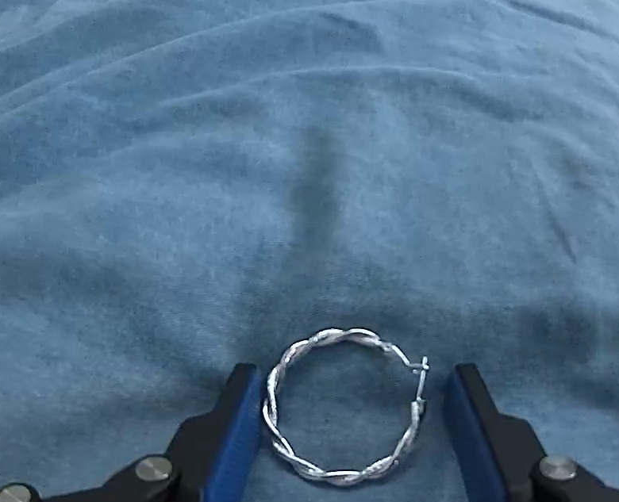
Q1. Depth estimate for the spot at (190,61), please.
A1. About 6.8 in.

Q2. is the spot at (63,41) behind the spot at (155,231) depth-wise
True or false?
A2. True.

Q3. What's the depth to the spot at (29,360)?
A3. About 4.3 in.

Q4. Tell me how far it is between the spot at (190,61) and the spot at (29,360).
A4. About 4.8 in.

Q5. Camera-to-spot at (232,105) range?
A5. About 6.4 in.

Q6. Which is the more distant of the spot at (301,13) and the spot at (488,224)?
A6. The spot at (301,13).

